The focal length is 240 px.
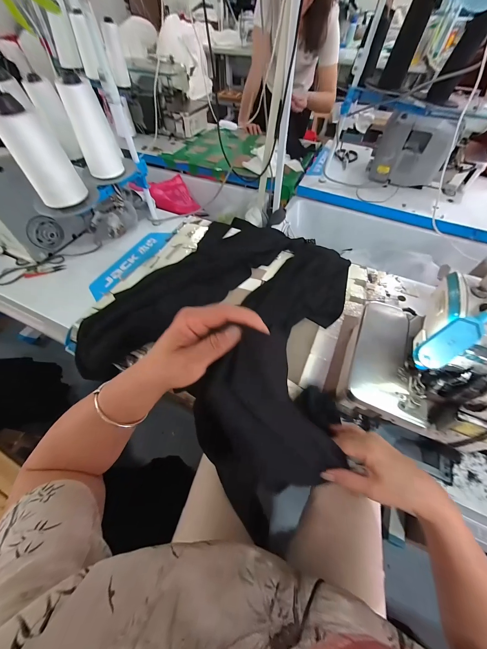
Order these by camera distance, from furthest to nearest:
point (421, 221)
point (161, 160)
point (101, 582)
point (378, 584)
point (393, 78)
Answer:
point (161, 160) → point (421, 221) → point (393, 78) → point (378, 584) → point (101, 582)

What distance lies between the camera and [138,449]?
110.8 centimetres

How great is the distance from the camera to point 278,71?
1.930ft

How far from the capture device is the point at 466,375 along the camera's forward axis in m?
0.31

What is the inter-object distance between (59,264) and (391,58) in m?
1.07

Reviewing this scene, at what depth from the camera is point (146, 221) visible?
77.2 centimetres

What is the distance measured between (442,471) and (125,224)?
0.96 m

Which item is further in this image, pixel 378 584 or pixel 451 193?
pixel 451 193

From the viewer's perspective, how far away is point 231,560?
25.3 centimetres

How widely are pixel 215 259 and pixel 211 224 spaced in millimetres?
174

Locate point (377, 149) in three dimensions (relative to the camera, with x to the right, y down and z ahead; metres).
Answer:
(0.528, -0.689, 0.927)

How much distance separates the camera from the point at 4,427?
2.753ft

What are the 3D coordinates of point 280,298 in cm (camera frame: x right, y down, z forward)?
(8.2, -5.9, 52.6)

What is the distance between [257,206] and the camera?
0.85 m

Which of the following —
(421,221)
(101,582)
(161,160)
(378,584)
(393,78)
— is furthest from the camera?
(161,160)

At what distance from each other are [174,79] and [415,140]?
3.302ft

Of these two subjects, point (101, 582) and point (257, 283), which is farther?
point (257, 283)

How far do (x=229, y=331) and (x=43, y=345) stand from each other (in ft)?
5.18

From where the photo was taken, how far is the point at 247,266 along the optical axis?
0.66 m

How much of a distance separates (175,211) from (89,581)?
3.336ft

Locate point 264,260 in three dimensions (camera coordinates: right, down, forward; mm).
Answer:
(59, -182, 670)

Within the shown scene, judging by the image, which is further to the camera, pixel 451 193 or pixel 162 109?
pixel 162 109

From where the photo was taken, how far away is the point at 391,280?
643 millimetres
